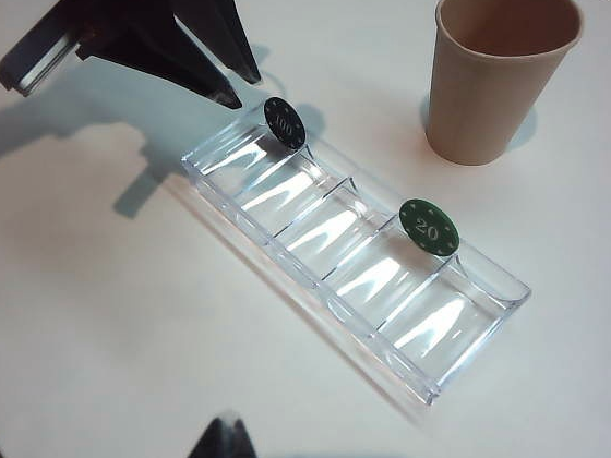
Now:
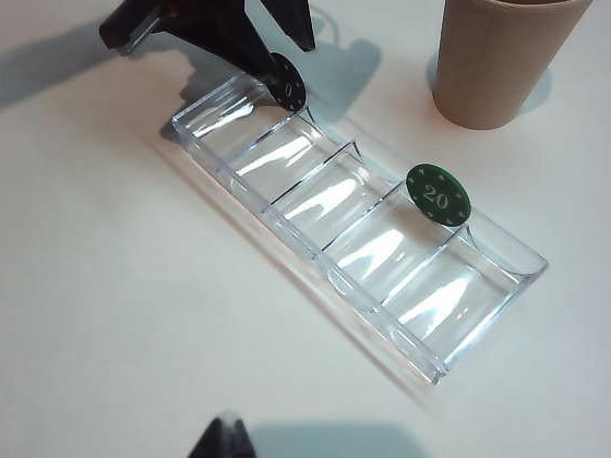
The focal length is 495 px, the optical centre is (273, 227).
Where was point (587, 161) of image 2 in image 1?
[570, 194]
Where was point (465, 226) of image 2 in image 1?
[454, 256]
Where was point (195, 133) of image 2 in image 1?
[203, 171]
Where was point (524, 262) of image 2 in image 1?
[509, 289]
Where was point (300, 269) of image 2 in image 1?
[302, 298]
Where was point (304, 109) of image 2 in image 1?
[304, 147]
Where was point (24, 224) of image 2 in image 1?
[45, 256]
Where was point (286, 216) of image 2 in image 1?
[288, 248]
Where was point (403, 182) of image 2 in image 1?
[396, 215]
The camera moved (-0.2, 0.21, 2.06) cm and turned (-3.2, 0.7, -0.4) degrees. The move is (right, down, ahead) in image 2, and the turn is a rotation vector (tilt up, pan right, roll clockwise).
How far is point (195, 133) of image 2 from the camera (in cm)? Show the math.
Same point in image 1: (203, 171)
Lens distortion: small
With the camera's turn undone = (203, 171) rotated by (3.2, -0.7, 0.4) degrees = (197, 142)
Parallax in y = 142 - 133 = 9 px, too small to triangulate
Estimated depth ≈ 32.4 cm
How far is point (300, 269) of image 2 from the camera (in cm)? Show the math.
Same point in image 1: (302, 298)
Lens distortion: small
With the camera's turn undone = (302, 298) rotated by (3.2, -0.7, 0.4) degrees = (295, 270)
Parallax in x = 295 - 300 = -5 px, too small to triangulate
Estimated depth ≈ 26.9 cm
